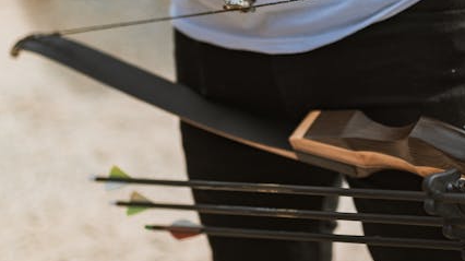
**Question:** Compute the depth of the arrow shaft at (x=394, y=218) in camera coordinates.
**Answer:** 1.27 m

**Question:** Can you tell how far the surface at (x=358, y=49) is from the camera?
**Answer:** 1.56 m

**Question:** How much distance separates the camera from the bow limb at (x=162, y=93)?
**Answer:** 1.65 m

**Question:** Would you say the surface at (x=194, y=26) lies more than 2 m from where the camera is?
**Answer:** no

**Question:** From the viewpoint of this shot, is the surface at (x=178, y=102) under 0.98 m away?
**Answer:** no

**Question:** does the camera sit more than 1 m from the surface at (x=424, y=60)
**Answer:** yes

**Question:** What distance is there between the surface at (x=424, y=60) and the arrow shaft at (x=394, y=218)?
**Answer:** 0.30 m

